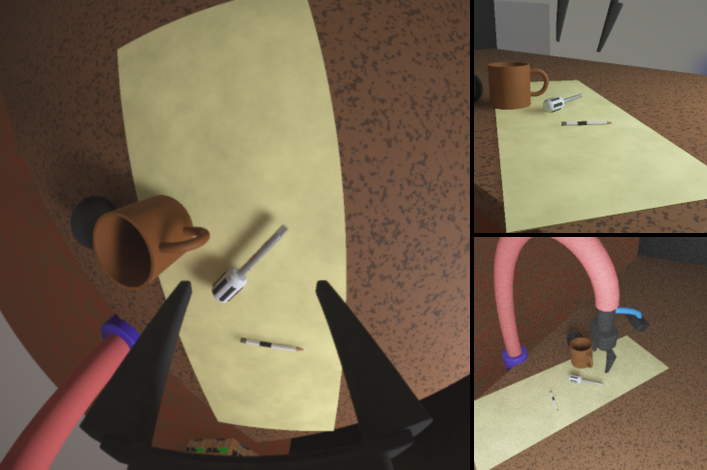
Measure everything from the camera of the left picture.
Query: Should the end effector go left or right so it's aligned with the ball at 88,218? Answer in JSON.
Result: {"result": "left"}
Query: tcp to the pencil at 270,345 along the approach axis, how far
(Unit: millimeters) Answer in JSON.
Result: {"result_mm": 91}
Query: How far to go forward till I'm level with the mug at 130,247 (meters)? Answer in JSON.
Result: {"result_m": 0.118}
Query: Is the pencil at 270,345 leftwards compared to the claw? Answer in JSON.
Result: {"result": false}
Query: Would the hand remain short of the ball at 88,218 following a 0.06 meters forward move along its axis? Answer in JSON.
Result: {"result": true}
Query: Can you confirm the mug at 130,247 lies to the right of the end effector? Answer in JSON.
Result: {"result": false}
